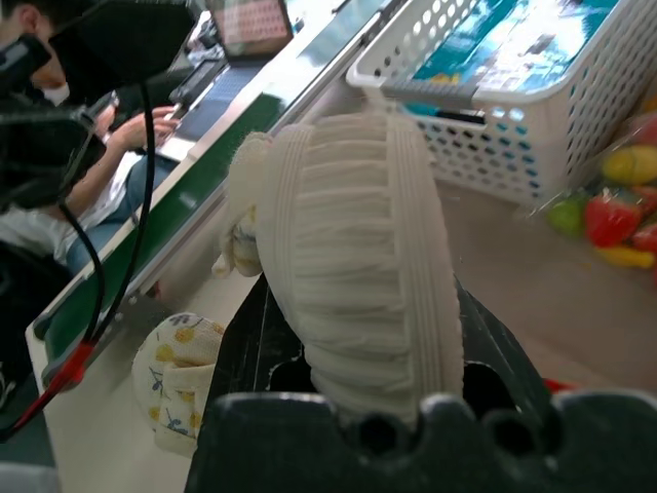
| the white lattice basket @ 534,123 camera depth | 0.242 m |
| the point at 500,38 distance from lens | 0.329 m |
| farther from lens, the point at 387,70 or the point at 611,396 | the point at 387,70 |
